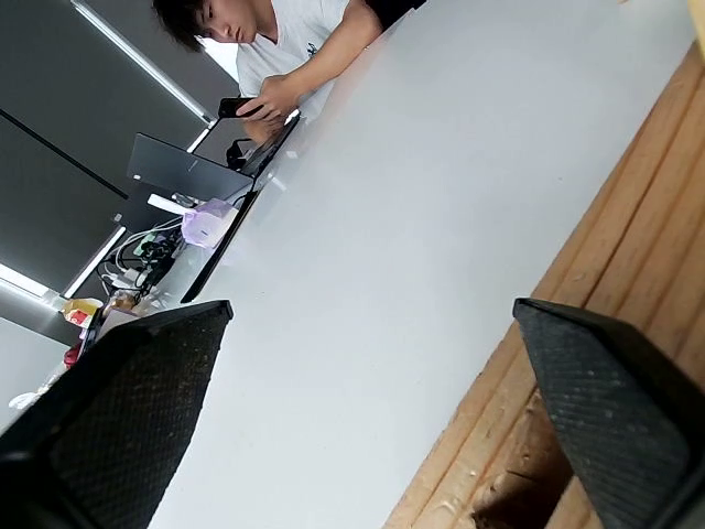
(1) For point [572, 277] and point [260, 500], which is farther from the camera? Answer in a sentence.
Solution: The farther one is point [260, 500].
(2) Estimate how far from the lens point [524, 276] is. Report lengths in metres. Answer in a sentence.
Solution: It's 0.128 meters away.
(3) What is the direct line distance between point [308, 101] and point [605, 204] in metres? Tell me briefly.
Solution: About 0.856 meters apart.
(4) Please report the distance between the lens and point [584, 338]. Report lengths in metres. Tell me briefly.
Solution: 0.066 meters.
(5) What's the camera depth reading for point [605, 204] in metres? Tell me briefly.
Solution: Close to 0.119 meters.
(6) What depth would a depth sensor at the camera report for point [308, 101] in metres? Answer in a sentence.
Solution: I'd estimate 0.828 meters.
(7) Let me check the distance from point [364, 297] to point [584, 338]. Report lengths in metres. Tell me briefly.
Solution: 0.137 meters
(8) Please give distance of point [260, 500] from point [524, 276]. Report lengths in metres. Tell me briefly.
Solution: Close to 0.153 meters.
